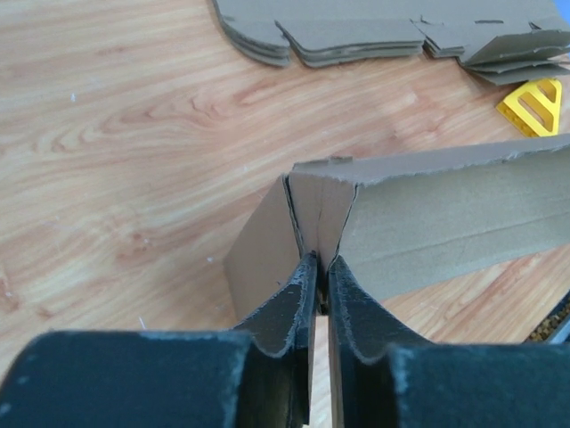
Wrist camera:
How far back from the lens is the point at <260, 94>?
387 mm

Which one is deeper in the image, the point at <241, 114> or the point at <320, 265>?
the point at <241, 114>

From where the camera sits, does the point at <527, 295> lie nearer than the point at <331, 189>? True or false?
false

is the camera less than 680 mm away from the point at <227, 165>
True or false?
true

